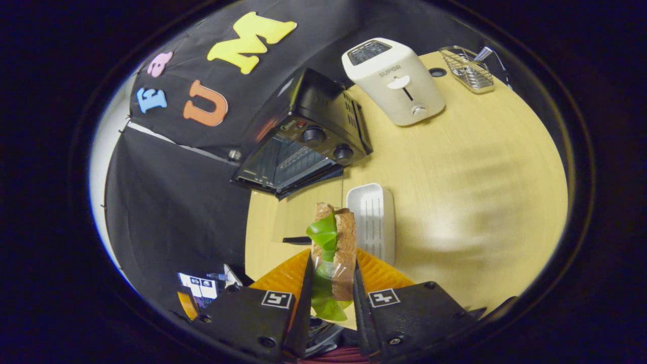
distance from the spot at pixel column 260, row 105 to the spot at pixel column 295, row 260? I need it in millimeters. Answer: The distance from the spot at pixel column 260, row 105 to the spot at pixel column 295, row 260 is 773 millimeters.
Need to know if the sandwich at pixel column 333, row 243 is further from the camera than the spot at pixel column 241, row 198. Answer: no
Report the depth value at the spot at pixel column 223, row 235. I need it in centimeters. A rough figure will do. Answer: The z-distance from the camera to the spot at pixel column 223, row 235 is 102 centimeters.
